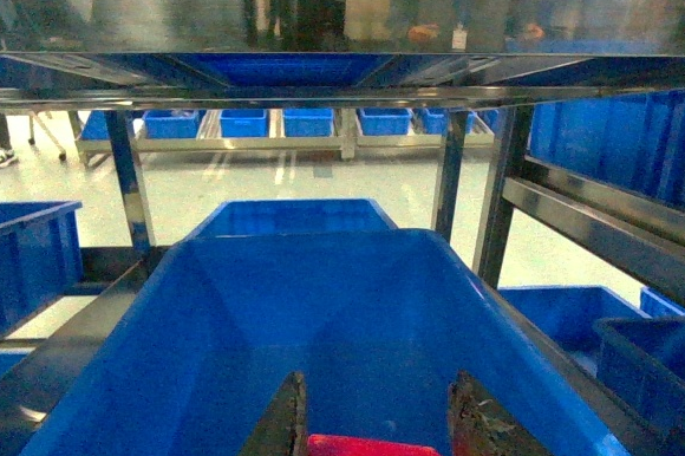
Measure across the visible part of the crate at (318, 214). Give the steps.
Physical span ≈ 34.1 cm
Endpoints: (205, 220), (383, 212)
Span in the image = √((383 − 205)² + (220 − 212)²) = 178 px
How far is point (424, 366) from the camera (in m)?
0.61
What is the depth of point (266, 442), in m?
0.07
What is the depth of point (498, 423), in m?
0.08
